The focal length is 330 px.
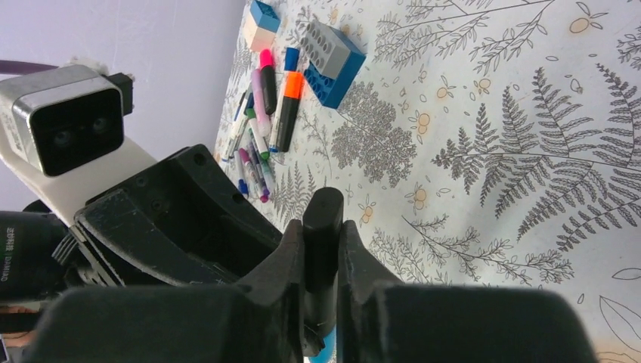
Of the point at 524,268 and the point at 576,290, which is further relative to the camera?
the point at 524,268

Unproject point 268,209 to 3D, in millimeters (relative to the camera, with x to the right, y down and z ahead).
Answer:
(-81, 36, 481)

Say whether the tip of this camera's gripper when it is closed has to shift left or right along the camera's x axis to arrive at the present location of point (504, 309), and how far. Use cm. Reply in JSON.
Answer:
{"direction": "right", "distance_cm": 1.9}

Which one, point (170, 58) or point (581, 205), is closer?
point (581, 205)

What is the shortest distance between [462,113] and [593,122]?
78 mm

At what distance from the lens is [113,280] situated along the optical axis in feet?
0.53

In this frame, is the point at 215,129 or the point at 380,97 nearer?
the point at 380,97

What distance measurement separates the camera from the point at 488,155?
214mm

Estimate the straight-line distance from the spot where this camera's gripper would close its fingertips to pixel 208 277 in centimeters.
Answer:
5.9

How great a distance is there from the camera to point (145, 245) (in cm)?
15.0

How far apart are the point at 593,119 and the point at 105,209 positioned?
24.6 centimetres

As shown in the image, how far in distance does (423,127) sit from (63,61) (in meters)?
0.73

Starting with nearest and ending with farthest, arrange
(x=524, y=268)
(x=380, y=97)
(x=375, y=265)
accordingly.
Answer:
1. (x=375, y=265)
2. (x=524, y=268)
3. (x=380, y=97)

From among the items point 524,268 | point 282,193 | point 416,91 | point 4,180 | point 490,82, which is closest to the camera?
point 524,268

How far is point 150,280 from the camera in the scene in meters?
0.16

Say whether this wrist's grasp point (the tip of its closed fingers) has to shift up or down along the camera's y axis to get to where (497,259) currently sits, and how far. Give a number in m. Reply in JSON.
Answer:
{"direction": "down", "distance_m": 0.028}

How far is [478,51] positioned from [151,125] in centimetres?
74.7

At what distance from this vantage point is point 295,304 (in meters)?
0.08

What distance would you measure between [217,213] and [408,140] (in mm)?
165

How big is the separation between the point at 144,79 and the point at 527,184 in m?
0.78

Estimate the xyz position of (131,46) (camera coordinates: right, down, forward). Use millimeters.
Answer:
(-404, -292, 682)

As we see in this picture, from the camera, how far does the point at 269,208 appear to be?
1.579 ft

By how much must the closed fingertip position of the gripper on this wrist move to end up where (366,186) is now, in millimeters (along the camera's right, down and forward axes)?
(41, -17, 161)

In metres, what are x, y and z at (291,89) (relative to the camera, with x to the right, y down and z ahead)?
(-0.042, -0.125, 0.426)

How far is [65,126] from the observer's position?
0.15 metres

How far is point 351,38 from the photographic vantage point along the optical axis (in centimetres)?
35.0

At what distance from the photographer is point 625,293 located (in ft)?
0.50
